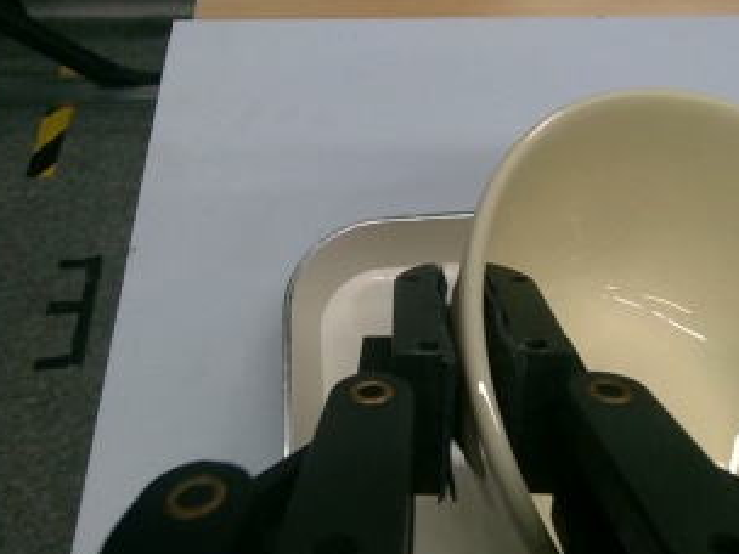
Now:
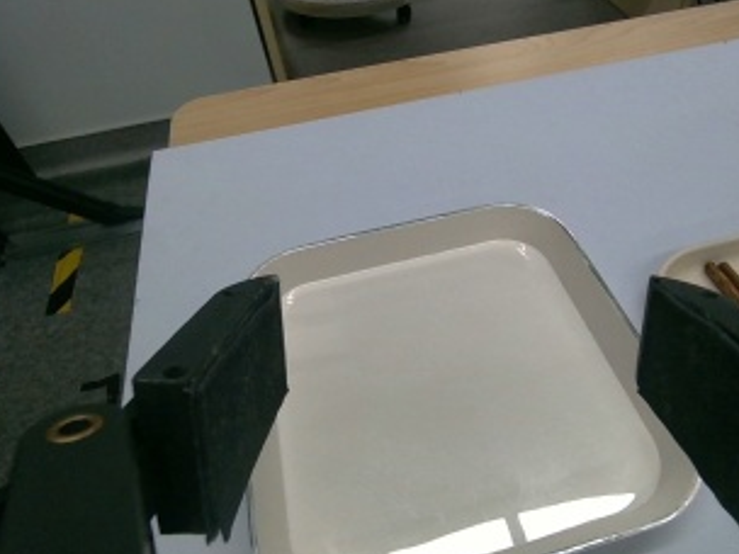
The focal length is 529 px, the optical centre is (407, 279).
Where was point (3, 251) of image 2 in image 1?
out of view
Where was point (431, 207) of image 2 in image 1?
hidden
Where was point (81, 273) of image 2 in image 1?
[69, 136]
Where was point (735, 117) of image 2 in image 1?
out of view
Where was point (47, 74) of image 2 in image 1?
out of view
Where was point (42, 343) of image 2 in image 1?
[20, 208]
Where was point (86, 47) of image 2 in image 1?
out of view
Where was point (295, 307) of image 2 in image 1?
[354, 298]
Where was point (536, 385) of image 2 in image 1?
hidden
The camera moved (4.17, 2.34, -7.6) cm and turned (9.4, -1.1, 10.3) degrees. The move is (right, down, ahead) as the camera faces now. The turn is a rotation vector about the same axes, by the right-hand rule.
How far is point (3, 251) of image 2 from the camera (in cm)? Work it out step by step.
Same point in image 1: out of view, so can't triangulate
Depth by eye ≈ 117.9 cm
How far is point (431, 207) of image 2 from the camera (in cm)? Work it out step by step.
Same point in image 1: hidden, so can't triangulate
Depth by eye ≈ 28.2 cm
